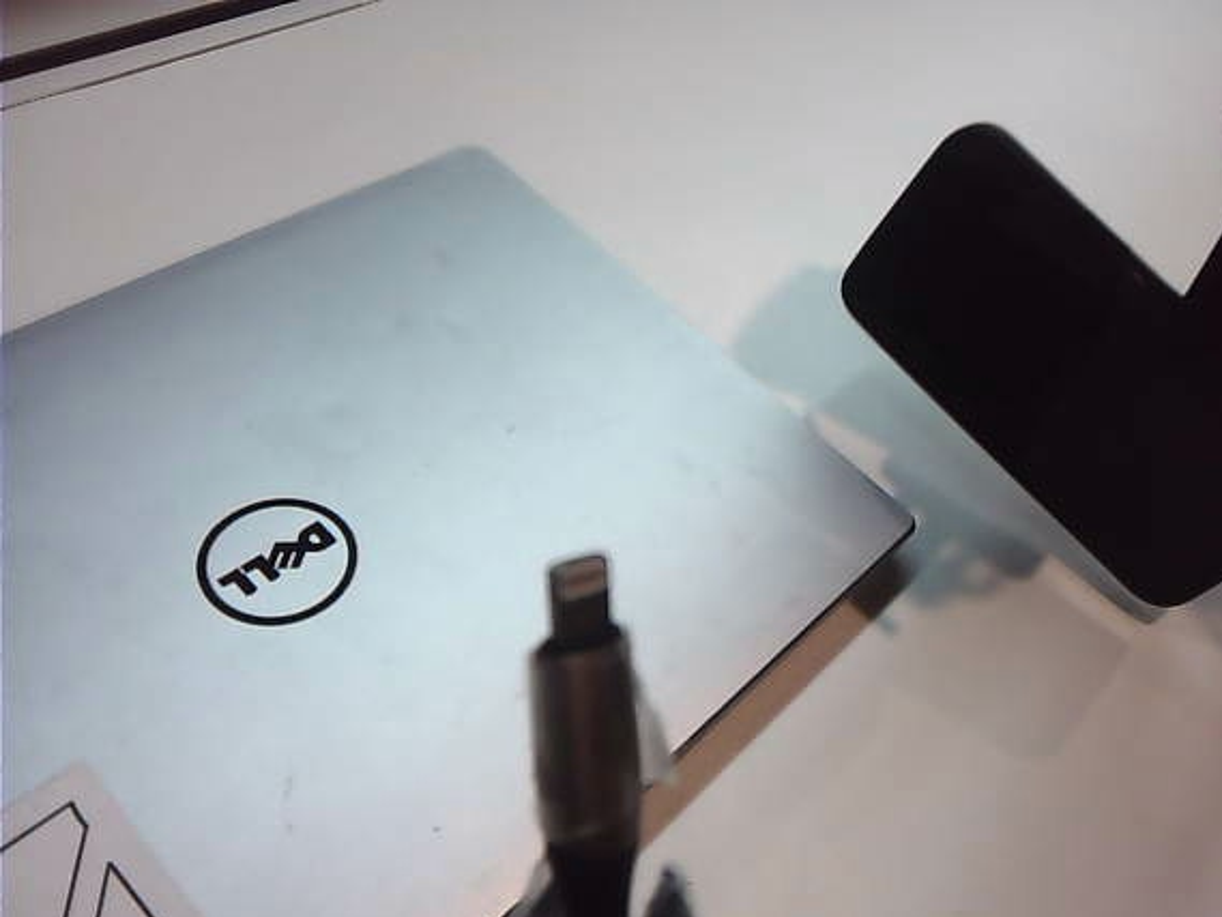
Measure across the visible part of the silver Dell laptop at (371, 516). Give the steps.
Actual size ≈ 22.7 cm
Edge pixels: (97, 775), (627, 276)
Size in the image = √((627 - 97)² + (775 - 276)²) = 728 px
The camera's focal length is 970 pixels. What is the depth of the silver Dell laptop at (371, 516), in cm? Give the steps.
Distance from the camera = focal length × actual size / size in the image = 970 × 22.7 / 728 = 30.2 cm
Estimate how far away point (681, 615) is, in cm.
28.6
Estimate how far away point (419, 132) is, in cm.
40.8
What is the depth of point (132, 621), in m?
0.250
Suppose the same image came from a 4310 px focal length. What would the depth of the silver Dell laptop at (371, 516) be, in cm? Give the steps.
Distance from the camera = focal length × actual size / size in the image = 4310 × 22.7 / 728 = 134.4 cm
